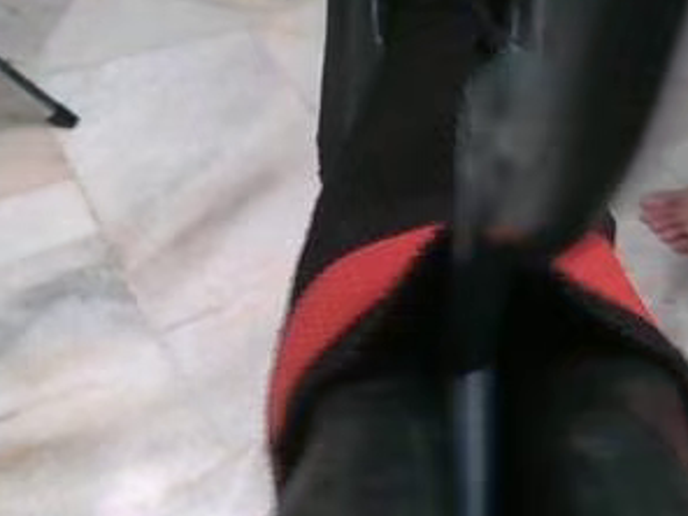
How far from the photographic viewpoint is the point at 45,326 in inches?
42.37

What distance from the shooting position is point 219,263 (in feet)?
3.618

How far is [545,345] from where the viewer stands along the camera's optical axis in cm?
8.0

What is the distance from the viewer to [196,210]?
45.57 inches

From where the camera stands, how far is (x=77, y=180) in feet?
3.976

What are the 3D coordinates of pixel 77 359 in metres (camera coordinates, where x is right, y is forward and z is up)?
(-0.294, 1.044, -0.113)

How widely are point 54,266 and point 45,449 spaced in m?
0.244

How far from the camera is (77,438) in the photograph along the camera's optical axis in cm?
98.1

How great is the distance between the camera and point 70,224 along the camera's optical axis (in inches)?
45.97

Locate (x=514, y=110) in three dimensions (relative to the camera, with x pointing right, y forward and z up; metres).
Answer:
(0.016, 0.090, 0.014)

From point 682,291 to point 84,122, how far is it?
79.6 cm

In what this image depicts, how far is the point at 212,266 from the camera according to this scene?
110.2cm

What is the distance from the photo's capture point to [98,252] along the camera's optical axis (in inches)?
44.62

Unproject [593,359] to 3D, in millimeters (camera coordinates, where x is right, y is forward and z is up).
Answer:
(21, 79, -9)

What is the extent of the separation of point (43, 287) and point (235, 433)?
1.037 feet
